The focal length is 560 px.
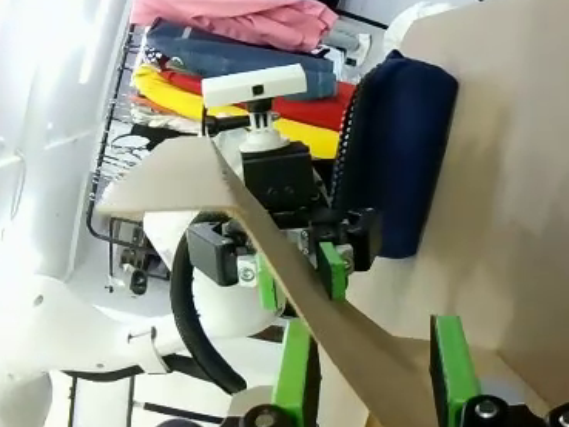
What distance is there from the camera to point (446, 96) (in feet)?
1.763

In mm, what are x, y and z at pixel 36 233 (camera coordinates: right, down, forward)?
(-2292, 197, 4801)

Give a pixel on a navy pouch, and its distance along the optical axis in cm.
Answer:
[395,151], 54.8 cm

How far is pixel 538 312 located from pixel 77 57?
16.784 feet

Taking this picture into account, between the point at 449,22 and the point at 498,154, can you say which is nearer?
the point at 498,154

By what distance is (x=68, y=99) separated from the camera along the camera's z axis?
4.840 meters

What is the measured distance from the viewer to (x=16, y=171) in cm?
396.5

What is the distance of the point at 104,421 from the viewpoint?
99.8 centimetres

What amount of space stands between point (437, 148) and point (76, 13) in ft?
15.029

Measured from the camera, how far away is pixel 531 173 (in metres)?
0.384

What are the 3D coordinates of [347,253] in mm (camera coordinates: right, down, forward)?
(39, 25, 348)

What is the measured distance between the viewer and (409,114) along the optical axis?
1.767 feet

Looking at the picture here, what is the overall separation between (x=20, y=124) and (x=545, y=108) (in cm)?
412.9

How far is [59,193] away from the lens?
5.303 meters

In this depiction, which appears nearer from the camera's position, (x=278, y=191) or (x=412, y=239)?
(x=278, y=191)

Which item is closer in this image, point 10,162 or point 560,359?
point 560,359

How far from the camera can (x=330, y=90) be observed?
1.766m

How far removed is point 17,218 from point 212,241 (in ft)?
14.341
